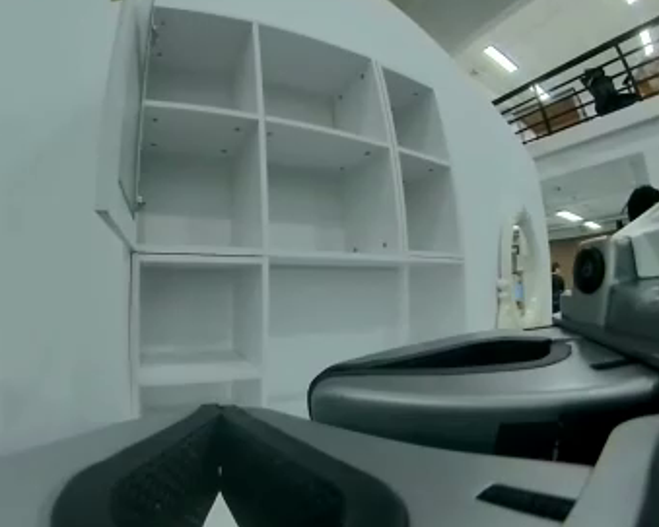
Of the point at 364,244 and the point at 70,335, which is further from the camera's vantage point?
the point at 364,244

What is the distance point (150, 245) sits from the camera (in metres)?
0.463

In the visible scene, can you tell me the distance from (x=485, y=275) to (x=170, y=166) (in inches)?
59.26

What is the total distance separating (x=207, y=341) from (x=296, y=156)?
1.949 feet

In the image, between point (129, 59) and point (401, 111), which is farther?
point (401, 111)

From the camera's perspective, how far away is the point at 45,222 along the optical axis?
1.662ft

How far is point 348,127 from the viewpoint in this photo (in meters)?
0.992

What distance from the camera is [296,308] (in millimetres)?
898

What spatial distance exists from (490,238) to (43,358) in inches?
76.68

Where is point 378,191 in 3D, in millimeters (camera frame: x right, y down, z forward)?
(147, -209, 894)

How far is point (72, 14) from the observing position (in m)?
0.539

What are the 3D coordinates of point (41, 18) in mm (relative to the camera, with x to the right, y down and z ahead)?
(-847, -857, 476)

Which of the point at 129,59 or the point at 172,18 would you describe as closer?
the point at 129,59

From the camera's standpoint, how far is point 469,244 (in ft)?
4.805

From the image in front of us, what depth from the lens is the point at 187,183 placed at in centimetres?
72.2

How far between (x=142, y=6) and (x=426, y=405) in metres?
0.590

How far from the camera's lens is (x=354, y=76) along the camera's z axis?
0.938 meters

